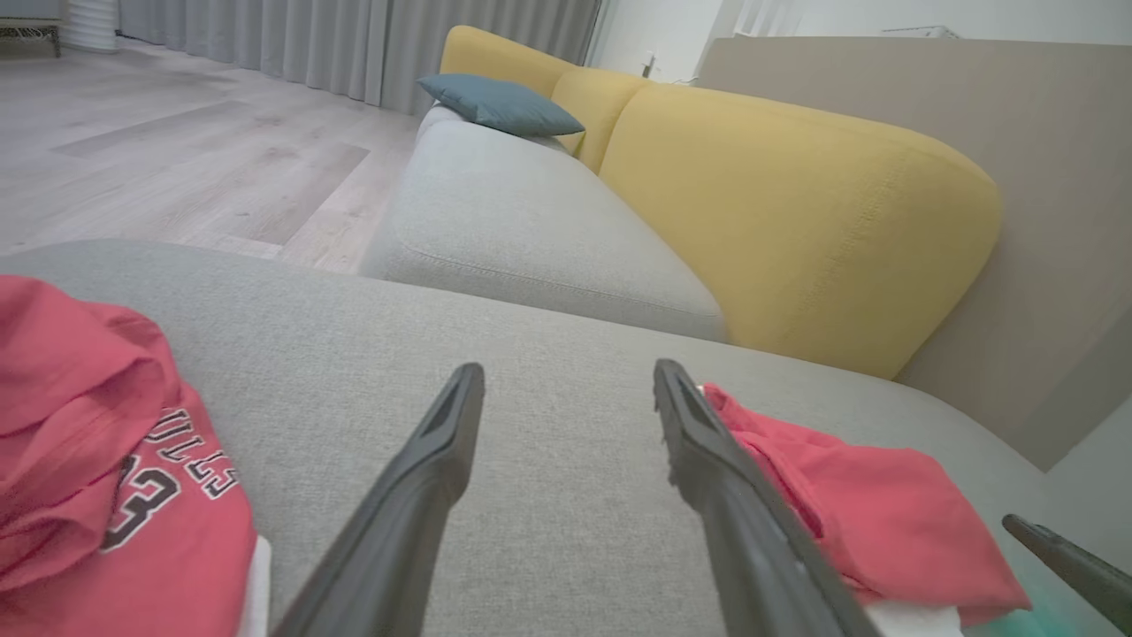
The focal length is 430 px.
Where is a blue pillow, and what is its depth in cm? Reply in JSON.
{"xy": [505, 107], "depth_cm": 148.9}
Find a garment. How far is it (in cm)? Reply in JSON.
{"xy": [127, 533], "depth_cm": 13.5}
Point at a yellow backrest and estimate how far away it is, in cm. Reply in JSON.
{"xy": [823, 213], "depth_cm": 62.3}
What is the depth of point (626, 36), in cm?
244.0
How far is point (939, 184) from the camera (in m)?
0.566
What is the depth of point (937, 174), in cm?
56.5
